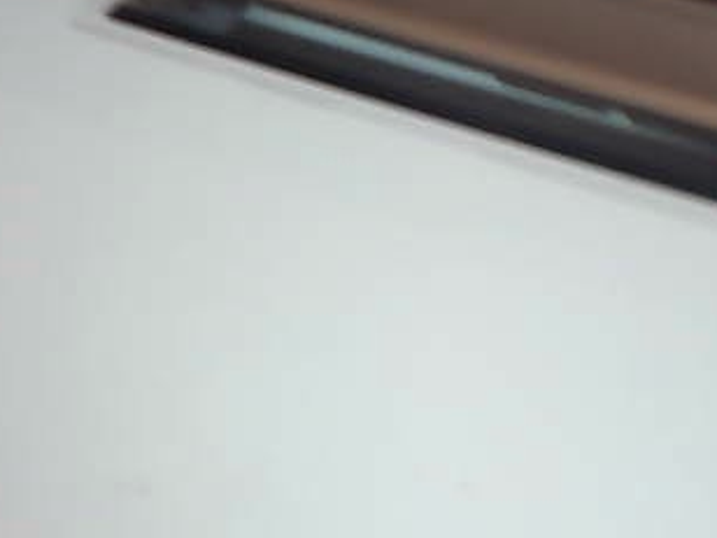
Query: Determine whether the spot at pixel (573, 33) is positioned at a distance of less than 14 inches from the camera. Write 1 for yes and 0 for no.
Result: 0
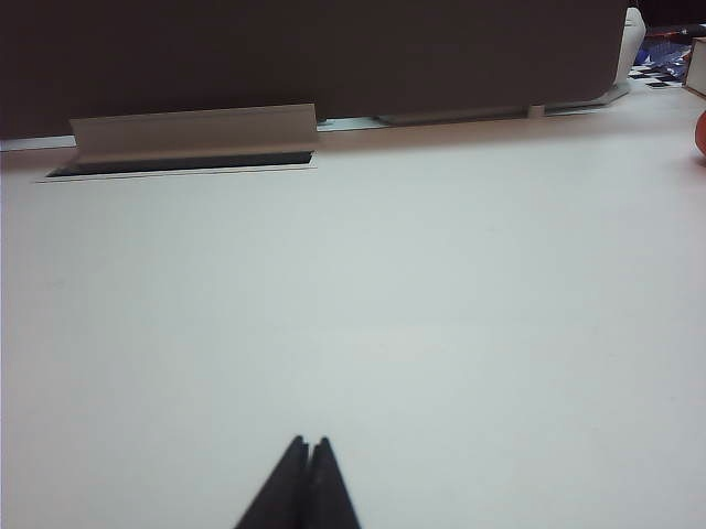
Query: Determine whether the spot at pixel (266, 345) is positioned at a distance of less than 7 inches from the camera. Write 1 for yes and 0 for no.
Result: 0
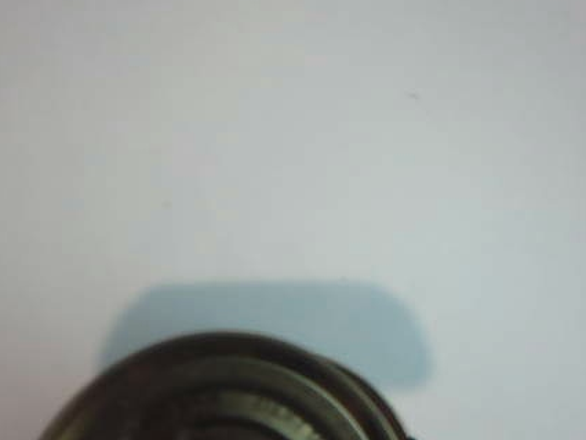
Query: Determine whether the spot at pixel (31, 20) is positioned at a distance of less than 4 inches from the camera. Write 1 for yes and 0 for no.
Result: 0
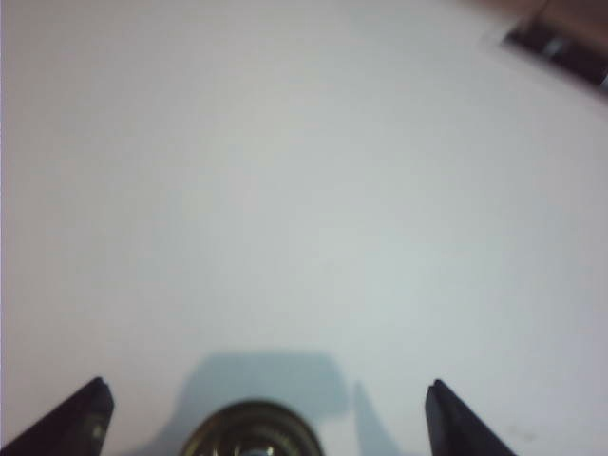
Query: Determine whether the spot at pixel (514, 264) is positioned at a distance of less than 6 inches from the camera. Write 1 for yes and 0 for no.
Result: 0
